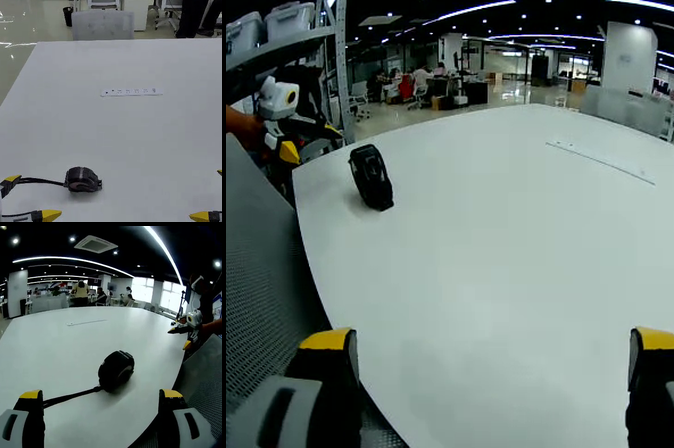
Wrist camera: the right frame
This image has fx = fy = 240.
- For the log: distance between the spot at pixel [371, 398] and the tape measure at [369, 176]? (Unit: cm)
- 28.7 cm.
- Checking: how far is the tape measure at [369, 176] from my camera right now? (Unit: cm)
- 34.2 cm.
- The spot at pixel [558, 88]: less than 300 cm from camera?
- No.
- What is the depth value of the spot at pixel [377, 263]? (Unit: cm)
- 26.9 cm.
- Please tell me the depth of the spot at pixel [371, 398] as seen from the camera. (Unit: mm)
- 148 mm.
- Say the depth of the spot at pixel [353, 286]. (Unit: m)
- 0.244 m.
